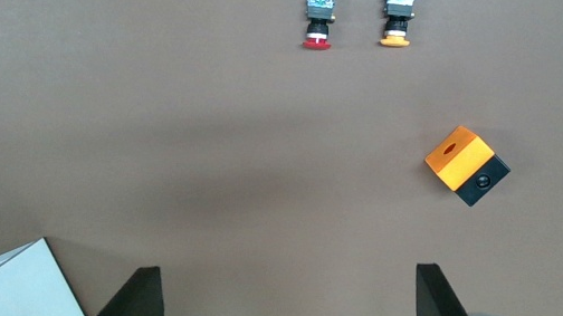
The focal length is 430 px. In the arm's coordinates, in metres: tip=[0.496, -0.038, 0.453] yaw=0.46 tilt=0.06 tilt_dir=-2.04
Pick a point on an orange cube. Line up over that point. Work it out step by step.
Orange cube: pixel (465, 164)
Where the gripper would land: (322, 108)
Gap right in the image ≈ 0.184 m
Gap up in the image ≈ -0.066 m
Image right, in the arm's axes = (cos(yaw), sin(yaw)) = (cos(0.46), sin(0.46)) = (0.896, 0.444)
Image up, in the arm's axes = (-sin(yaw), cos(yaw)) = (-0.444, 0.896)
Move = gap right × image right + gap up × image up = 0.184 × (0.896, 0.444) + (-0.066) × (-0.444, 0.896) = (0.194, 0.023) m
Goal = tip + move = (0.496, -0.038) + (0.194, 0.023) = (0.690, -0.015) m
Length of the move = √(0.194² + 0.023²) = 0.195 m
Lined up to begin with (within 0.02 m)? 0.195 ≥ 0.02, so no
